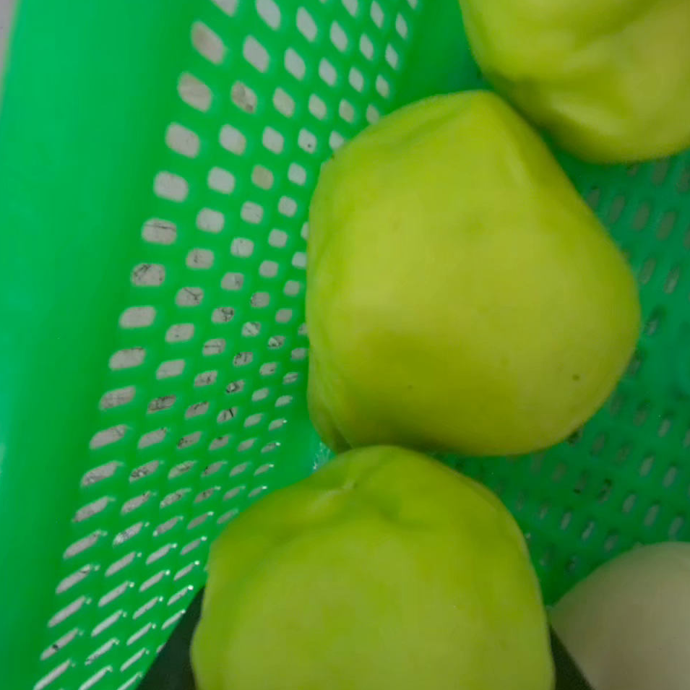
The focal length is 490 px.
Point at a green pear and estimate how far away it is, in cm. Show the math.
Location: (371, 571)
Endpoints: (202, 611), (545, 611)
Size in pixels = 545 - 202 = 343 px
Actual size ≈ 4.8 cm
Depth = focal length × actual size / size in pixels = 490 × 4.8 / 343 = 6.9 cm
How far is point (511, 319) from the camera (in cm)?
8.0
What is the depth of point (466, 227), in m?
0.078
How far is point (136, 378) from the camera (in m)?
0.090
